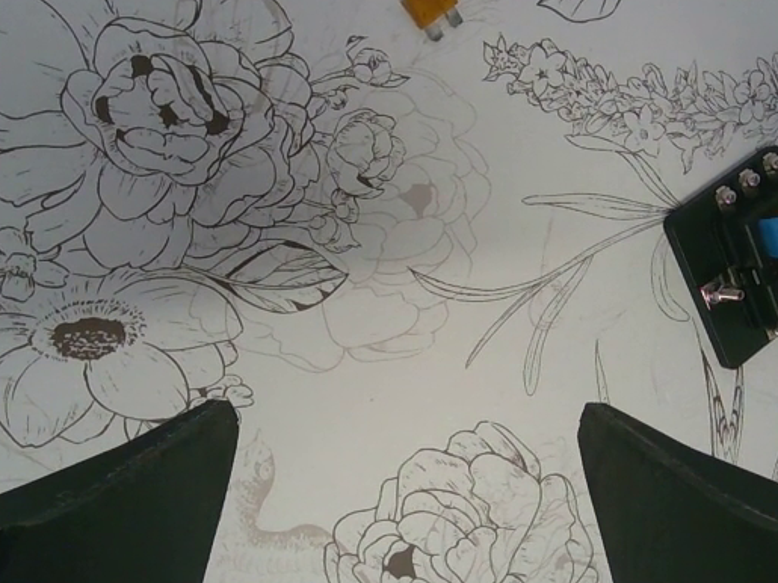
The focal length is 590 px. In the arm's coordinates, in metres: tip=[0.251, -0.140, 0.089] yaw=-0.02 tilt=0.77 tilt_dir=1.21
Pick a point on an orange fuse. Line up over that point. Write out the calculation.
Orange fuse: at (431, 0)
Going straight down, the gripper lands at: (330, 354)
Gap right in the picture: about 0.040 m
Gap up in the picture: about 0.131 m
Picture right, in the arm's axes = (cos(yaw), sin(yaw)) = (cos(-0.02), sin(-0.02)) = (1.000, -0.020)
Picture up, in the arm's axes = (-sin(yaw), cos(yaw)) = (0.020, 1.000)
Move = gap right * picture right + gap up * picture up = 0.040 * (1.000, -0.020) + 0.131 * (0.020, 1.000) = (0.043, 0.130) m
New position = tip + move = (0.251, -0.140) + (0.043, 0.130) = (0.294, -0.010) m
Distance to move = sqrt(0.043^2 + 0.130^2) = 0.137 m
Lined up before moving (within 0.02 m)? 0.137 >= 0.02, so no
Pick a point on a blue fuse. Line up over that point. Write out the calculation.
Blue fuse: at (777, 242)
Going straight down, the gripper lands at: (330, 354)
Gap right in the picture: about 0.191 m
Gap up in the picture: about 0.042 m
Picture right, in the arm's axes = (cos(yaw), sin(yaw)) = (cos(-0.02), sin(-0.02)) = (1.000, -0.020)
Picture up, in the arm's axes = (-sin(yaw), cos(yaw)) = (0.020, 1.000)
Move = gap right * picture right + gap up * picture up = 0.191 * (1.000, -0.020) + 0.042 * (0.020, 1.000) = (0.192, 0.038) m
New position = tip + move = (0.251, -0.140) + (0.192, 0.038) = (0.443, -0.102) m
Distance to move = sqrt(0.192^2 + 0.038^2) = 0.196 m
Lined up before moving (within 0.02 m)? 0.196 >= 0.02, so no
